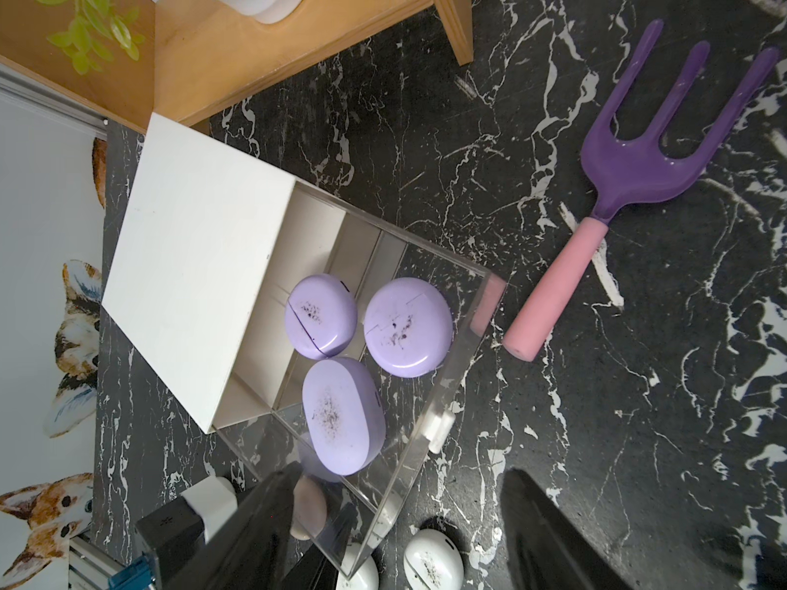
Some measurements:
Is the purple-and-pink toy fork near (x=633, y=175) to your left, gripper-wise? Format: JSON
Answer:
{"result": false}
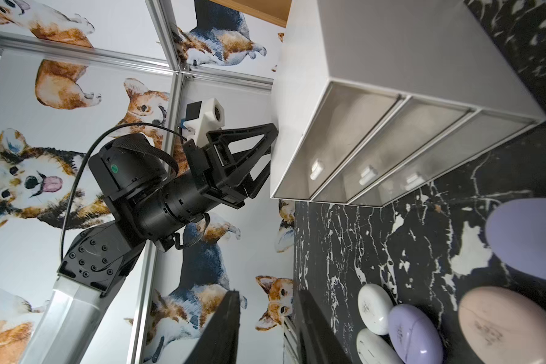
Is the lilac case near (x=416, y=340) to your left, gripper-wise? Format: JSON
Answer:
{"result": false}
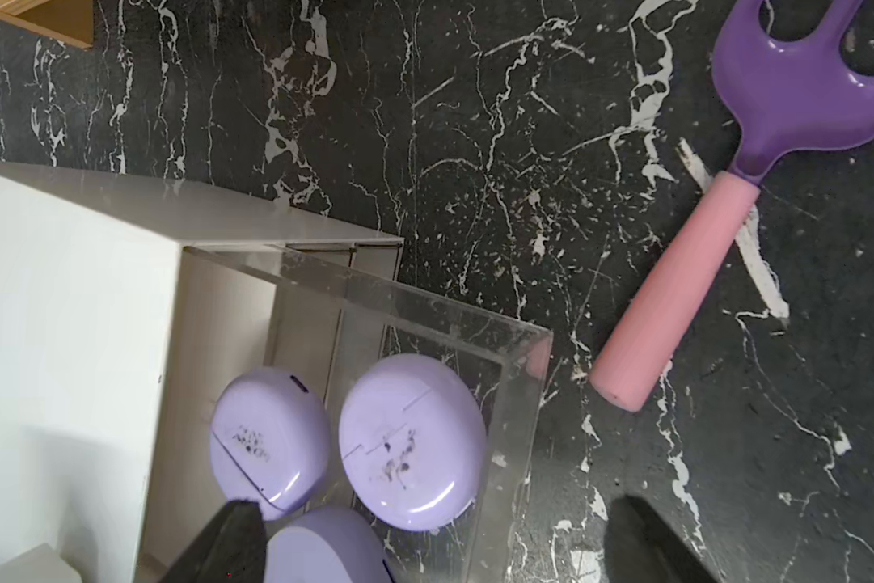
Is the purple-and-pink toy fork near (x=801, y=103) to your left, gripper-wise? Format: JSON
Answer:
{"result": false}
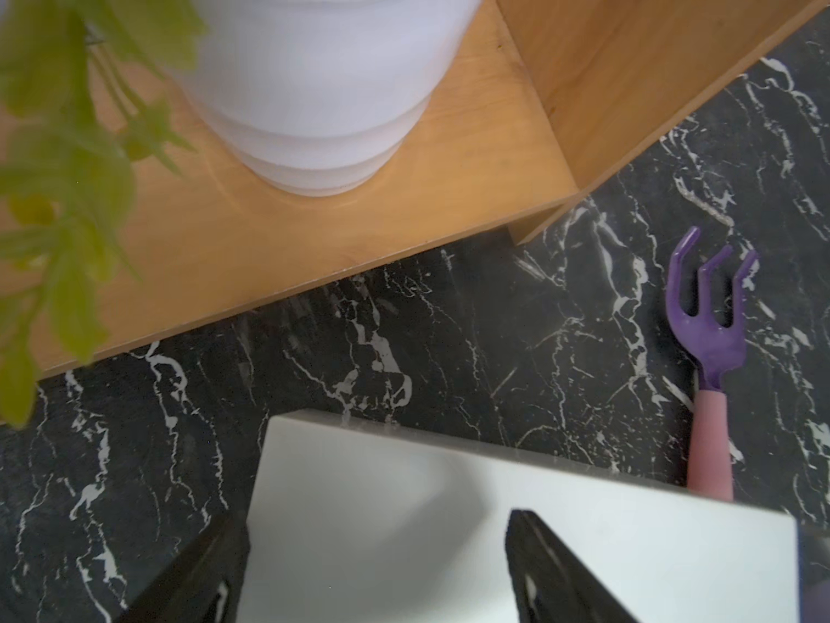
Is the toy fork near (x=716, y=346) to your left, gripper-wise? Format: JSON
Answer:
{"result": false}
